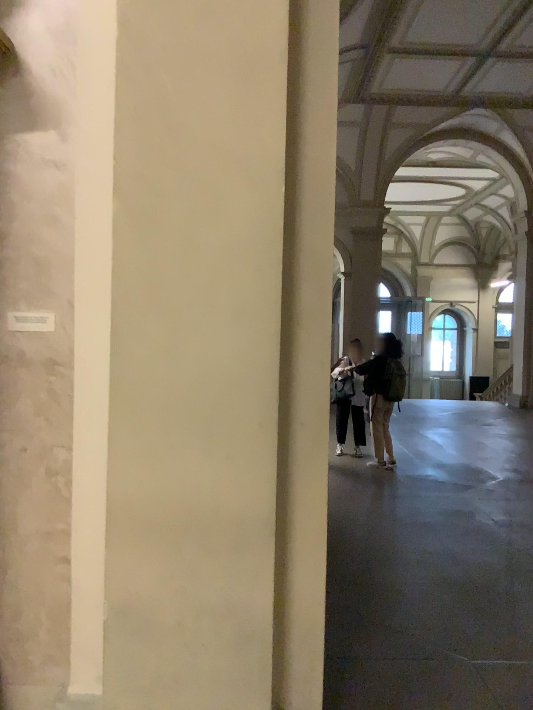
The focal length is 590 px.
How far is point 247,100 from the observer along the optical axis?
186 cm

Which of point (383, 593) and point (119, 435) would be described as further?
point (383, 593)

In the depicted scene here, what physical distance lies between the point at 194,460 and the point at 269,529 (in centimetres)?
33

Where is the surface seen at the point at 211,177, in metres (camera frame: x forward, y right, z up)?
(1.87, -0.18, 0.56)

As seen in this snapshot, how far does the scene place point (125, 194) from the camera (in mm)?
1854

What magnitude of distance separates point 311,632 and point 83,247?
1.60 m

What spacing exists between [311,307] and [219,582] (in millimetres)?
962

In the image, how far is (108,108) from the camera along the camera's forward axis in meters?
1.96

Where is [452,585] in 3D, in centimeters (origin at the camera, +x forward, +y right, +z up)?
(377, 118, -148)

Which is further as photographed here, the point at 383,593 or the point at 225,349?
the point at 383,593

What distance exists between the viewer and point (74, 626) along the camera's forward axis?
2.13m

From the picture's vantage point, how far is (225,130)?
73.4 inches

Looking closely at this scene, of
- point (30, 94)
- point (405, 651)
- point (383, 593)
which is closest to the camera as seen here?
point (30, 94)

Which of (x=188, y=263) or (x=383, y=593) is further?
(x=383, y=593)

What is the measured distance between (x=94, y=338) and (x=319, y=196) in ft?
3.06

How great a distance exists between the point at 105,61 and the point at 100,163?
0.34 meters

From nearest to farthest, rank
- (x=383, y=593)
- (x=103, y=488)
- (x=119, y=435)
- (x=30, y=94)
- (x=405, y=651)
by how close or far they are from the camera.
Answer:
(x=119, y=435) < (x=103, y=488) < (x=30, y=94) < (x=405, y=651) < (x=383, y=593)

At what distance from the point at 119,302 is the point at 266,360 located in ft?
1.63

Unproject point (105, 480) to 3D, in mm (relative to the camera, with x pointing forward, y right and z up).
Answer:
(2006, -551, -431)

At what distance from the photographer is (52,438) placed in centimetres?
225

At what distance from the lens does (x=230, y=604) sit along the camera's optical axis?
6.26ft

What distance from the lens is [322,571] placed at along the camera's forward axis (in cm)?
211

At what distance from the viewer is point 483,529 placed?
488 cm
